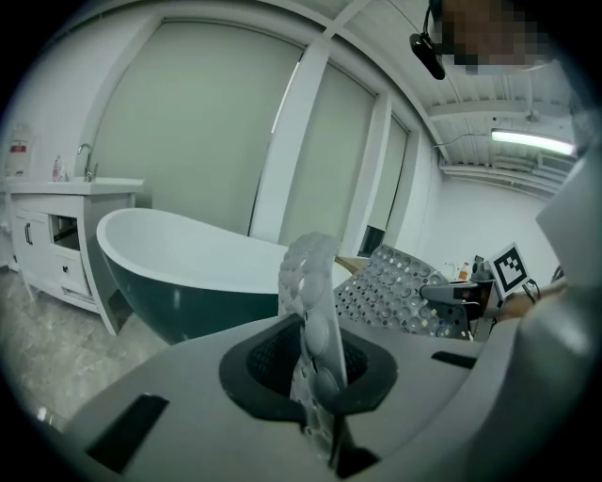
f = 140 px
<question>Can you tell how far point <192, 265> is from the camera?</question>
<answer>62.1 centimeters</answer>
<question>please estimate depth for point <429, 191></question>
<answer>193.9 centimeters</answer>
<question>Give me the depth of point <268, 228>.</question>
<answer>106.0 centimeters</answer>
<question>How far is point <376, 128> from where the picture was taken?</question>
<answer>125.3 centimeters</answer>
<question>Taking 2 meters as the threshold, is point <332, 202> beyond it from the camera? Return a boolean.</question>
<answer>false</answer>
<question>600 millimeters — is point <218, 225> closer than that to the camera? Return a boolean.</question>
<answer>false</answer>
